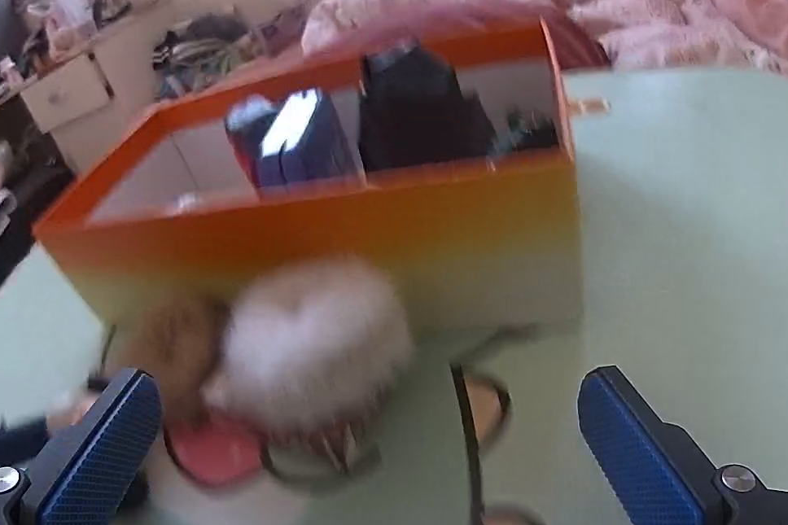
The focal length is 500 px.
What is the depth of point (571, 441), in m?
0.14
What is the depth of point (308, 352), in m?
0.15
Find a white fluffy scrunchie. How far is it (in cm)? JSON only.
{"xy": [317, 340], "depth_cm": 14.9}
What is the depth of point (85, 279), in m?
0.23
